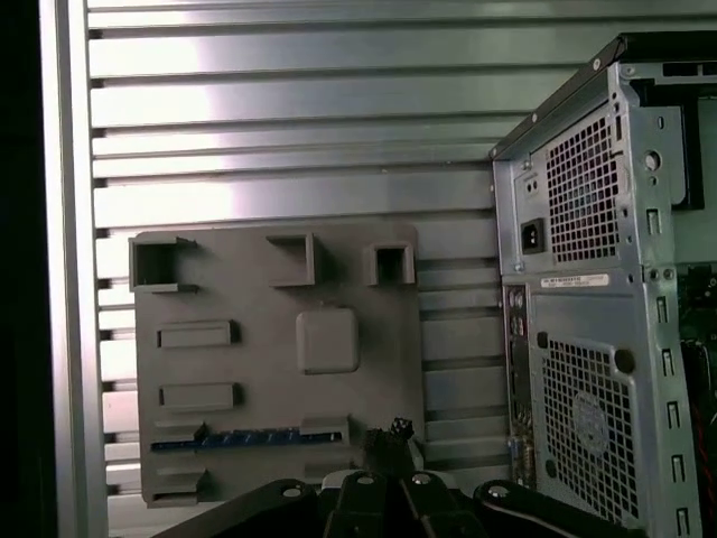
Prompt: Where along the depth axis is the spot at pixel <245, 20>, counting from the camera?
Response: About 35.7 centimeters from the camera.

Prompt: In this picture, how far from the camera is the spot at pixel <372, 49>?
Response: The camera is 36.0 centimeters from the spot at pixel <372, 49>.

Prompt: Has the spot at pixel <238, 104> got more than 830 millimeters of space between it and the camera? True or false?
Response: false

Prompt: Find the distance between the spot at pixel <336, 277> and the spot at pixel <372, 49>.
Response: About 18.8 centimeters apart.

